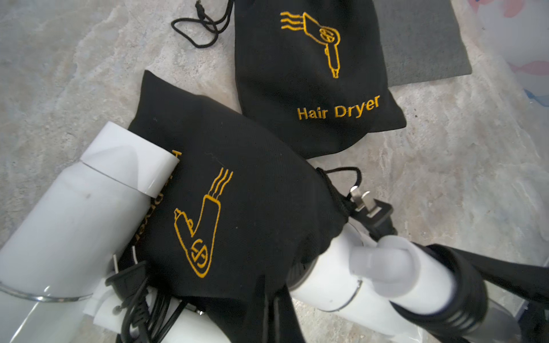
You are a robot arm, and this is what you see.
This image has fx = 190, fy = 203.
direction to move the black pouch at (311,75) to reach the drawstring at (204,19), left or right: left
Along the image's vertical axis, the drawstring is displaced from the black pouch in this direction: up.
